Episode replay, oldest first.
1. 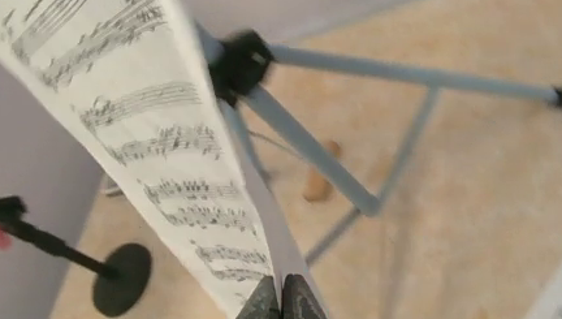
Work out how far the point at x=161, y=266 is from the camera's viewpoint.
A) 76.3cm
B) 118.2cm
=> A)
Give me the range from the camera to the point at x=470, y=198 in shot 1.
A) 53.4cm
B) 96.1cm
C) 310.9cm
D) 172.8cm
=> A)
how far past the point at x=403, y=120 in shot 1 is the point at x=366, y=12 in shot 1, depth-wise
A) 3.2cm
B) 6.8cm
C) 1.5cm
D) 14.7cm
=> D)
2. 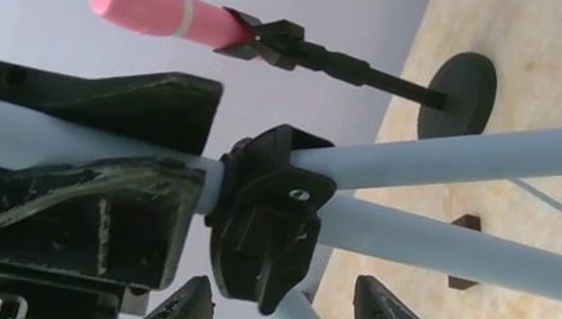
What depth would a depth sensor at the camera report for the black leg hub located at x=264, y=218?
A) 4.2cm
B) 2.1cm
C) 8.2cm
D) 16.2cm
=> D)
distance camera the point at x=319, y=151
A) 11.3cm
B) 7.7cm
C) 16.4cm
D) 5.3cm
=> C)
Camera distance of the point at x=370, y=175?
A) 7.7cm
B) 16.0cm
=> B)
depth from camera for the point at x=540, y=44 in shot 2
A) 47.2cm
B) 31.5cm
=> A)
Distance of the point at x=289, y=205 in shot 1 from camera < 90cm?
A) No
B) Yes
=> B)
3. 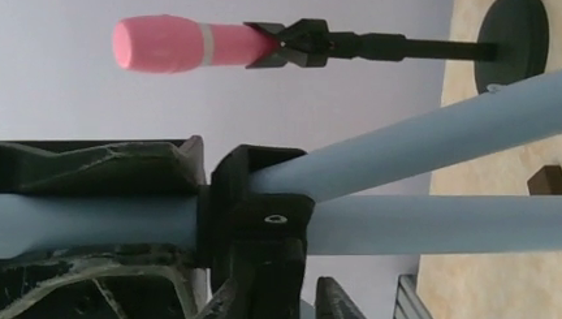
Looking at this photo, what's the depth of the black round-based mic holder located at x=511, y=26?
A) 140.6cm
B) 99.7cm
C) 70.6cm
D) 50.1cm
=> D)
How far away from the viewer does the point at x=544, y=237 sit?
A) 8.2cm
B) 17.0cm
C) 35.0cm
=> B)
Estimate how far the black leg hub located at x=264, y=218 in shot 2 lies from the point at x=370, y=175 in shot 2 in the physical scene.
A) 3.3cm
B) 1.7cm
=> A)
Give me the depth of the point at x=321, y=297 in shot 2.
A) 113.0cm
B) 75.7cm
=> B)
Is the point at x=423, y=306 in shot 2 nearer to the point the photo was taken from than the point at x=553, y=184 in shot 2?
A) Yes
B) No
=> B)
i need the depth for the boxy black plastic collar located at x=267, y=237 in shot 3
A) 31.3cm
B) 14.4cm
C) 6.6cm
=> B)
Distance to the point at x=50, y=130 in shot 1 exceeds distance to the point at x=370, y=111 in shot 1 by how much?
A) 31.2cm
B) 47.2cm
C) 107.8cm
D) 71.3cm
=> A)
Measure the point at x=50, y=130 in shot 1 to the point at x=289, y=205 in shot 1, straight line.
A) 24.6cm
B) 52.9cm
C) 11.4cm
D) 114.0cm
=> B)
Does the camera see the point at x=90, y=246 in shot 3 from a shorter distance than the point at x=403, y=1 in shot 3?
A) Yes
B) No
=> A)
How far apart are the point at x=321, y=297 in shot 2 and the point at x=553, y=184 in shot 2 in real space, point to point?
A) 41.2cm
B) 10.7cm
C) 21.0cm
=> A)
